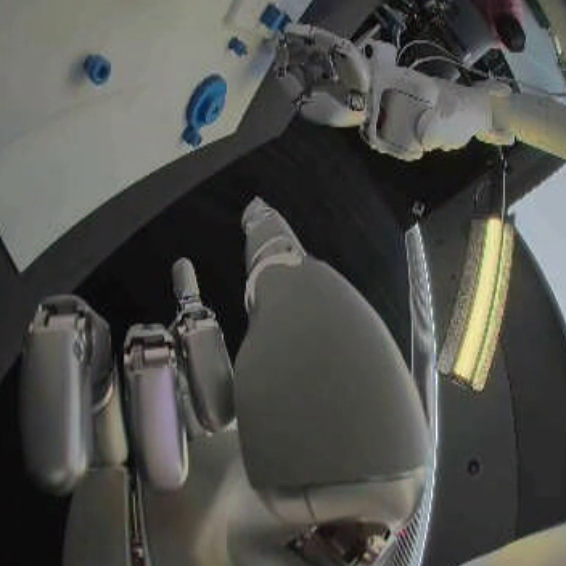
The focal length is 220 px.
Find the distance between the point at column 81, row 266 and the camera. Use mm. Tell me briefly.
Looks like 205 mm.

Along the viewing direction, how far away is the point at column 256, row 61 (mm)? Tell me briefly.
That's 263 mm.

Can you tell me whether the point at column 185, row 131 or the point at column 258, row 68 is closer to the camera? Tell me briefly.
Closer: the point at column 185, row 131

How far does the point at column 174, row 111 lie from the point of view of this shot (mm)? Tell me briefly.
Around 193 mm.

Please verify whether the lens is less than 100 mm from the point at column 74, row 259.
No

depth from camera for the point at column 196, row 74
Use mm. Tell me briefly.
181 mm or so.

